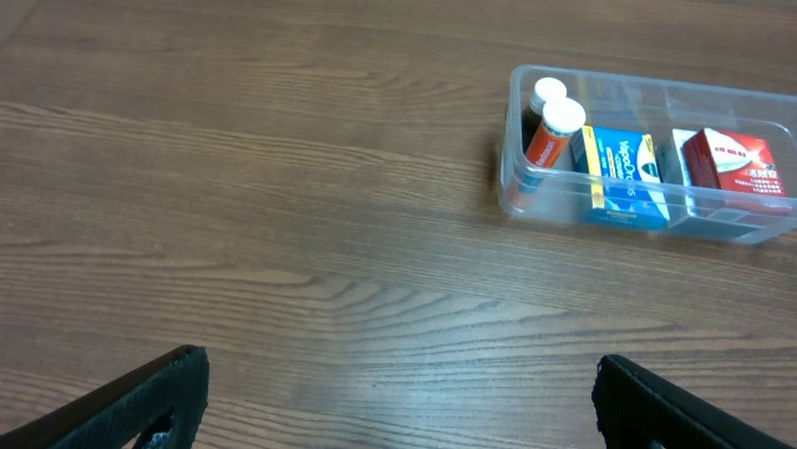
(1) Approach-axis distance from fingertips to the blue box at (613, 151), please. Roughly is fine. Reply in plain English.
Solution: Measured along the approach axis, the fingertips are short of the blue box at (613, 151) by 36 centimetres.
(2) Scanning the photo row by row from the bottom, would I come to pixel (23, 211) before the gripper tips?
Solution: No.
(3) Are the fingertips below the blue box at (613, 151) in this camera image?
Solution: Yes.
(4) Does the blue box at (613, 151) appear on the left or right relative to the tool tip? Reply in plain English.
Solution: To center on the blue box at (613, 151), the arm must translate right.
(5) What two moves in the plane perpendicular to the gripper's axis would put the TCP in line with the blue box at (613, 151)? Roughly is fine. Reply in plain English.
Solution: Aligning the claw with the blue box at (613, 151) in the gripper frame takes 23 centimetres to the right and 5 centimetres down.
